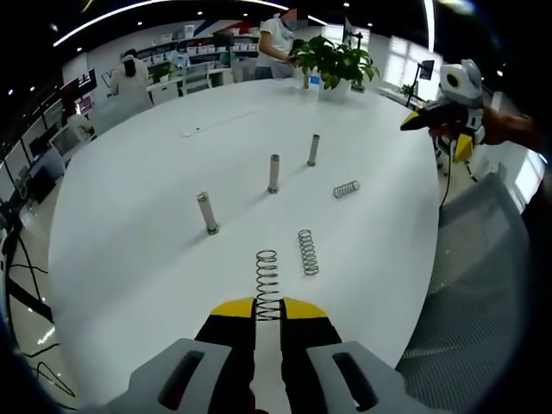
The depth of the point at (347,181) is 29.0 centimetres.
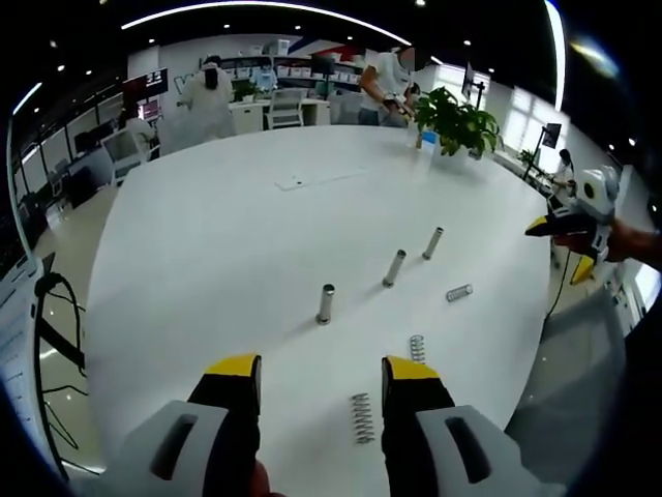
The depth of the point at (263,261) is 29.9 centimetres.
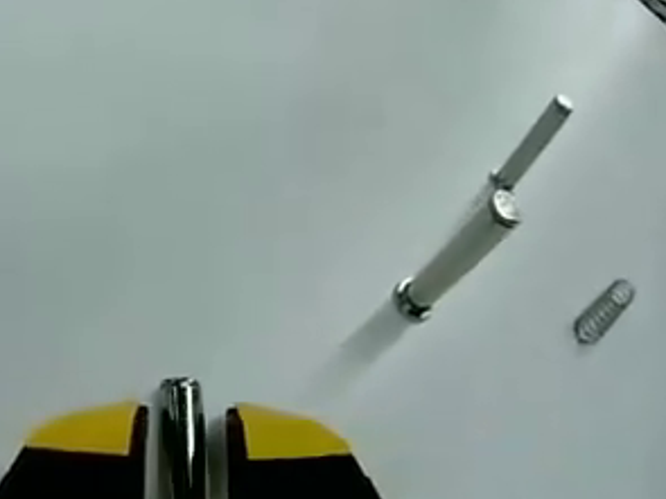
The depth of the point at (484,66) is 32.1 centimetres.
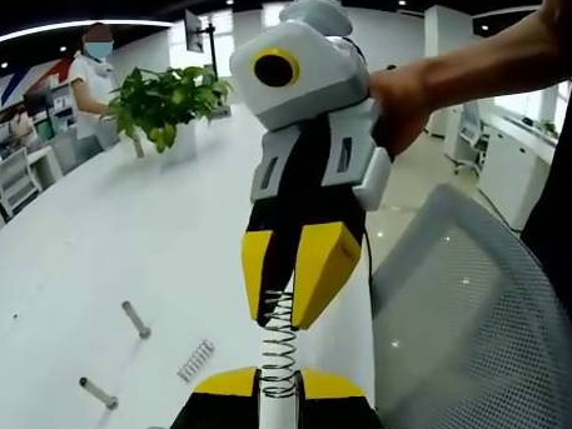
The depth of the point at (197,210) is 51.3 centimetres.
